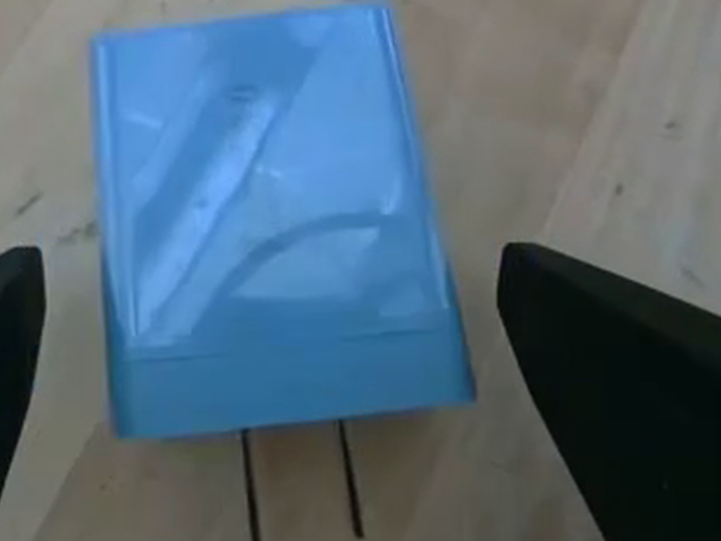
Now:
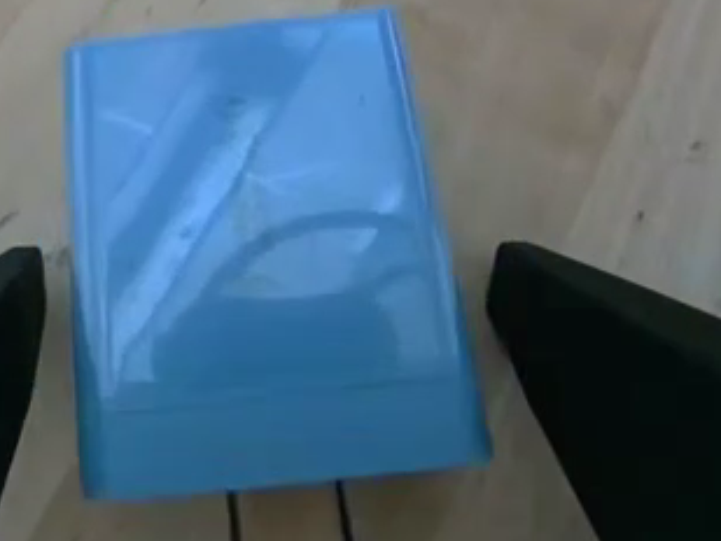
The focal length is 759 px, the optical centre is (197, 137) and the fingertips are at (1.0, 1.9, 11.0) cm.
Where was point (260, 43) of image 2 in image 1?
[267, 34]
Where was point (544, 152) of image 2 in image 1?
[529, 132]
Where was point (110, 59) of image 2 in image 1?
[130, 50]
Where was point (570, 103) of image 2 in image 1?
[554, 86]
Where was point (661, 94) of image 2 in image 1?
[639, 78]
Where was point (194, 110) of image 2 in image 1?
[206, 101]
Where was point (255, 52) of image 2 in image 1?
[262, 44]
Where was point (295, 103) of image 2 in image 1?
[301, 96]
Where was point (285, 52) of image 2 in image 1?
[291, 44]
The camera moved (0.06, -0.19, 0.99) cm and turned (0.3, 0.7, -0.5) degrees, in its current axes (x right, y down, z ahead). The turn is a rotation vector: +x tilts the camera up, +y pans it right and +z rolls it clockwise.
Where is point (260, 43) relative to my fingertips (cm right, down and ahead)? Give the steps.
Match in image 1: (267, 34)
Lens distortion: small
With the camera's turn undone = (267, 34) rotated by (-0.3, -0.7, 0.5) degrees = (258, 39)
Shift in y = 39 - 43 = -4 px, too small to triangulate
Depth by eye ~ 9.3 cm
Right of the camera = (x - centre x) * depth / focal length = (260 - 197) * 9.3 / 759 = 0.8 cm
Down from the camera = (y - centre y) * depth / focal length = (43 - 137) * 9.3 / 759 = -1.2 cm
From the fingertips = (right, down, depth) - fingertips = (0.8, -1.2, 9.3) - (1.0, 1.9, 11.0) = (-0.2, -3.1, -1.7) cm
Between the fingers? no
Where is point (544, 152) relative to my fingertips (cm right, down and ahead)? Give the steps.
Match in image 1: (529, 132)
Lens distortion: small
With the camera's turn undone = (529, 132) rotated by (-0.3, -0.7, 0.5) degrees = (518, 139)
Shift in x = 518 - 544 = -26 px
Pixels from centre = 518 - 197 = 321 px
Depth = (focal length * move right - pixels from centre * move ahead) / shift = (759 * 0.06 - 321 * 0.99) / (-26) = (45.54 - 317.79) / (-26) = -272.25 / (-26) = 10.5 cm
Right of the camera = (x - centre x) * depth / focal length = (544 - 197) * 10.5 / 759 = 4.8 cm
Down from the camera = (y - centre y) * depth / focal length = (152 - 137) * 10.5 / 759 = 0.2 cm
From the fingertips = (right, down, depth) - fingertips = (4.8, 0.2, 10.5) - (1.0, 1.9, 11.0) = (3.8, -1.7, -0.5) cm
Between the fingers? maybe
